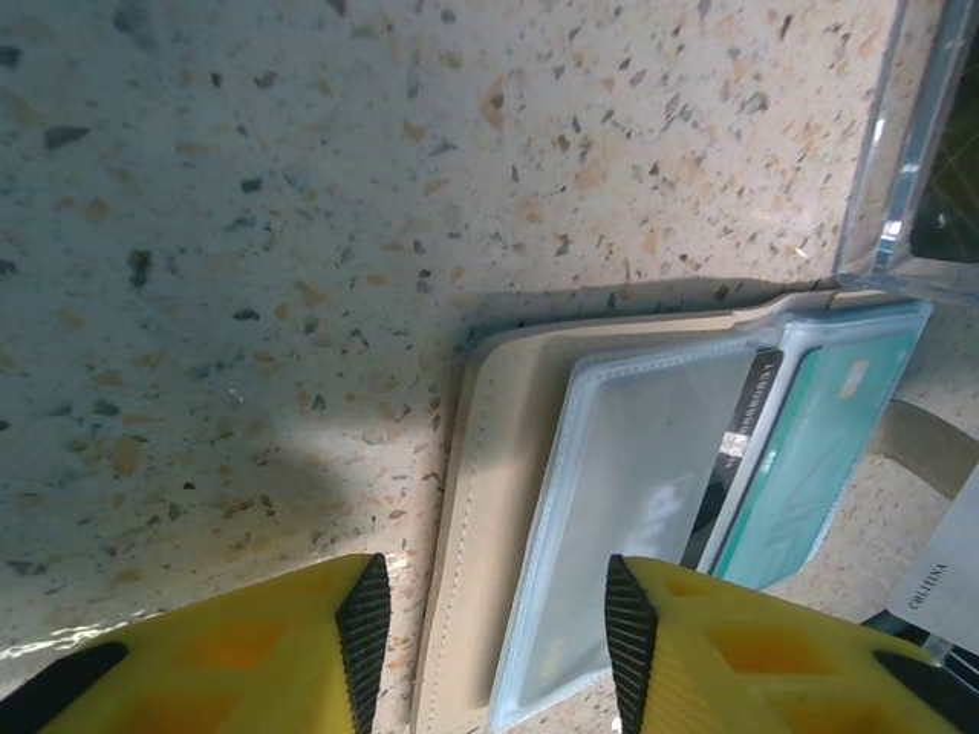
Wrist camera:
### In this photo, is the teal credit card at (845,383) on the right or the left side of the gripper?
right

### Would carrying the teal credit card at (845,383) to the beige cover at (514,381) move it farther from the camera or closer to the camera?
closer

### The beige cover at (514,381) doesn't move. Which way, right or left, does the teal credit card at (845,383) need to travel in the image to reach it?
left

